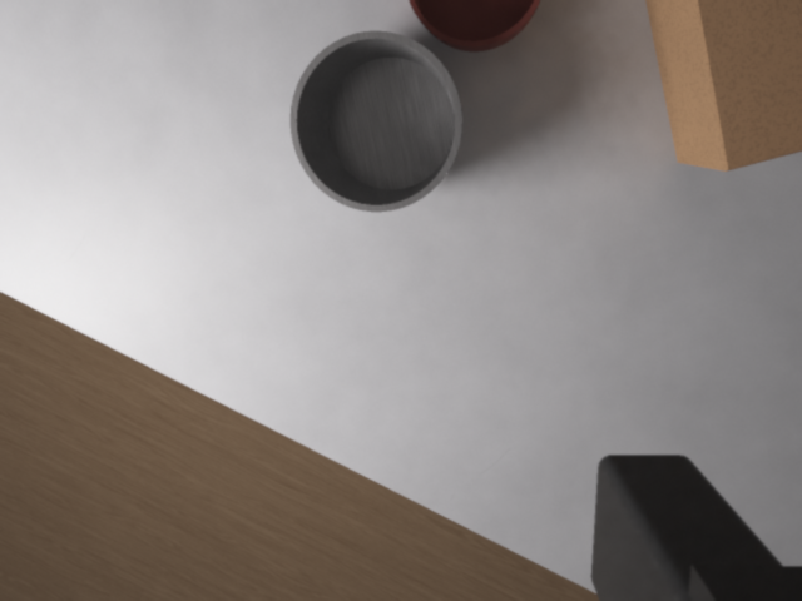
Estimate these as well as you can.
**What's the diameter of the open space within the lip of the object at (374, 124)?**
78 millimeters

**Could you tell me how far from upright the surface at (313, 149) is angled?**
4 degrees

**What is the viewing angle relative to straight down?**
17 degrees

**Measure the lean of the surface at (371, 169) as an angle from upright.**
90 degrees

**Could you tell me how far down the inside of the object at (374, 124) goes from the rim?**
47 millimeters

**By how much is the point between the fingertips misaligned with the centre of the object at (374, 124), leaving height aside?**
66 millimeters

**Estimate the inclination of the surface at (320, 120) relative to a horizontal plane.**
83 degrees

